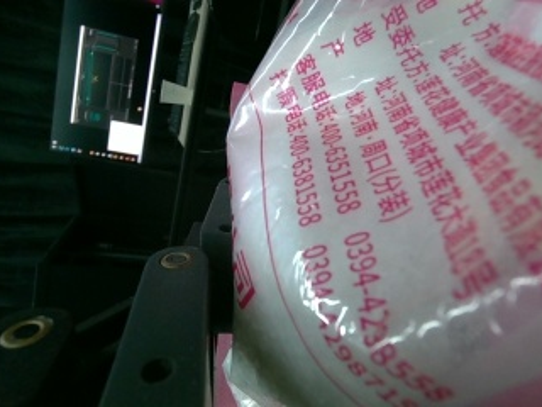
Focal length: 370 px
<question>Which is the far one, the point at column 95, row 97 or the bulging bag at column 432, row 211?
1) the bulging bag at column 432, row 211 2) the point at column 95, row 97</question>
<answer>2</answer>
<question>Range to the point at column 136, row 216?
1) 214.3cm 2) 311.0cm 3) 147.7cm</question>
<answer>1</answer>
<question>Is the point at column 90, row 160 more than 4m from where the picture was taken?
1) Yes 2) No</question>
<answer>2</answer>
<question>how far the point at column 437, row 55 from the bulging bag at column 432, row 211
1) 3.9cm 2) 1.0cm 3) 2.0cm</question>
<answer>1</answer>
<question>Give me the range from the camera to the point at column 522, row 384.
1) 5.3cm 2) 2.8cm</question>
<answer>1</answer>
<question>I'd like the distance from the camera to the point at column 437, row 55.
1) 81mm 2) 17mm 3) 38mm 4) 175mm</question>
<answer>1</answer>
